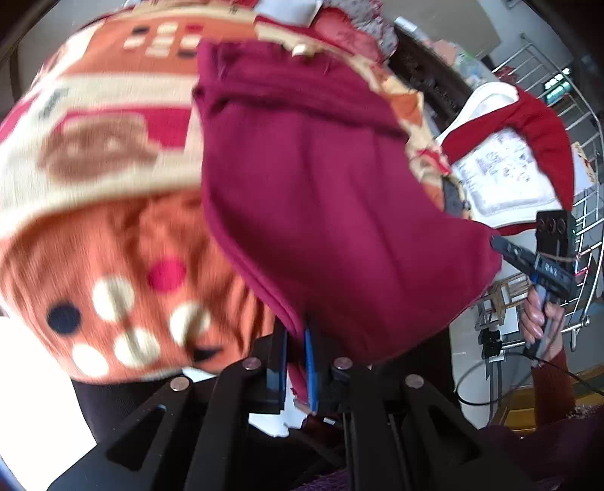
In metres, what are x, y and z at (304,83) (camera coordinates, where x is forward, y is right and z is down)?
(0.279, 0.020, -0.266)

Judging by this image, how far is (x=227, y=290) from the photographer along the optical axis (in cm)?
17.3

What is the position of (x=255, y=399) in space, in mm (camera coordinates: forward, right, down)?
(65, -12, 46)

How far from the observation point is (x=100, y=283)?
125mm

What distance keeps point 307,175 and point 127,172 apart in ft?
0.58

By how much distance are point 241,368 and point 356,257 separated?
6.28 inches

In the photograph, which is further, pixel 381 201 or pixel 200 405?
pixel 381 201

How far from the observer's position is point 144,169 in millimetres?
163

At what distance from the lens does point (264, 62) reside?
25.3cm

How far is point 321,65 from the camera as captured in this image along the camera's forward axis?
1.071 ft

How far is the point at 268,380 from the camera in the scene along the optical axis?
71mm

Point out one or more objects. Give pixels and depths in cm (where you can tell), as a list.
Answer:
- red-and-white garment (506, 166)
- metal rack (581, 211)
- maroon garment (332, 211): 22.4 cm
- orange patterned blanket (124, 233): 14.0 cm

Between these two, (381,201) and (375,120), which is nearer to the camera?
(381,201)

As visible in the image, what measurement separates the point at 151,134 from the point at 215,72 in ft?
0.41

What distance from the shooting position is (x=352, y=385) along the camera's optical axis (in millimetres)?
67

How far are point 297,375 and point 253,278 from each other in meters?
0.05

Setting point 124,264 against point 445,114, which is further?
point 445,114

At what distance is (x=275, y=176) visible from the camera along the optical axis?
0.21m
